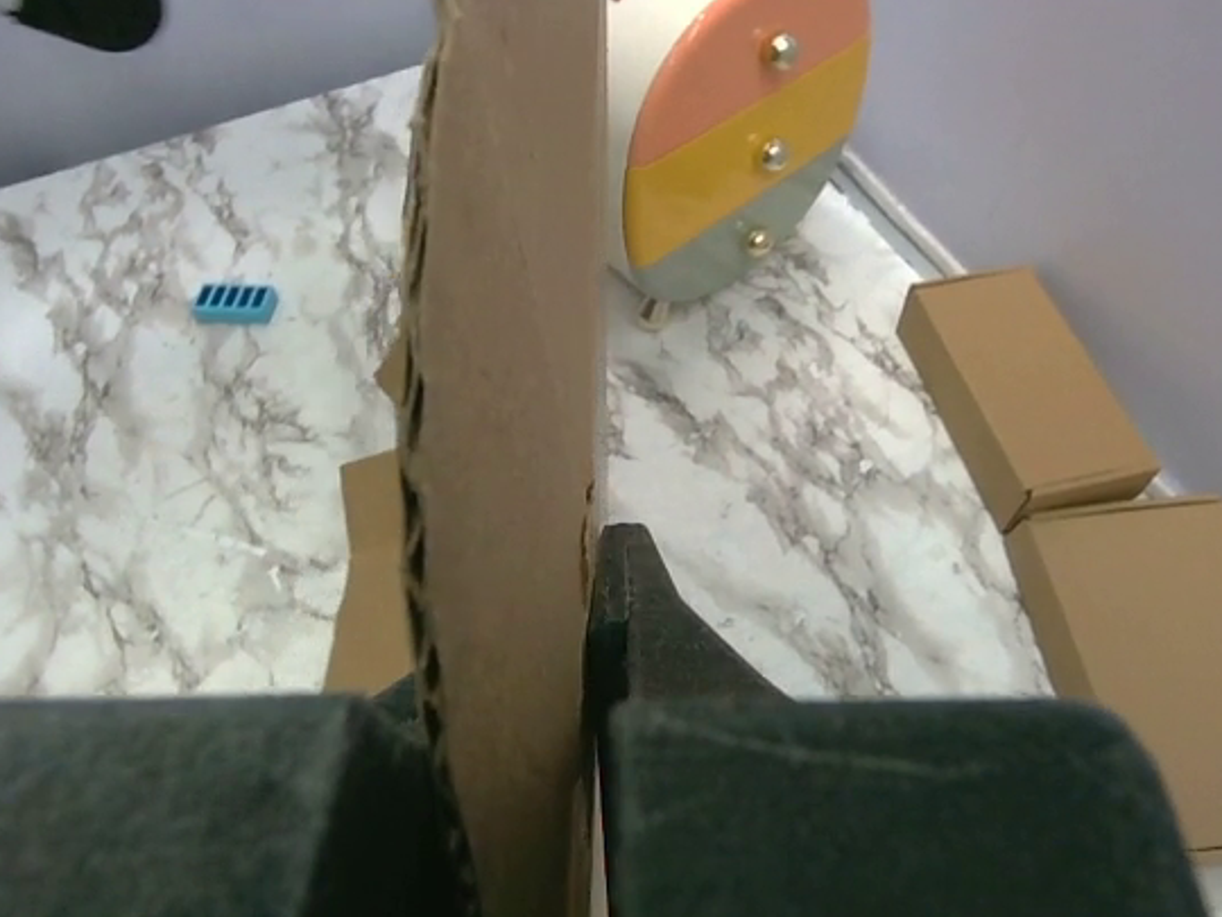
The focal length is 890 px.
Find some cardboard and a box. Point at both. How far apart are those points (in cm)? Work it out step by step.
Cardboard: at (1162, 626), depth ~ 50.7 cm
Box: at (1039, 429), depth ~ 56.7 cm
Offset across the image ~ 12.2 cm
Depth offset = 56.7 - 50.7 = 6.0 cm
Straight-line distance = sqrt(offset across the image**2 + depth offset**2) = sqrt(12.2**2 + 6.0**2) = 13.6 cm
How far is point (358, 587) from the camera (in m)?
0.555
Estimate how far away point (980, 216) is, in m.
0.685
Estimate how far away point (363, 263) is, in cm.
72.3
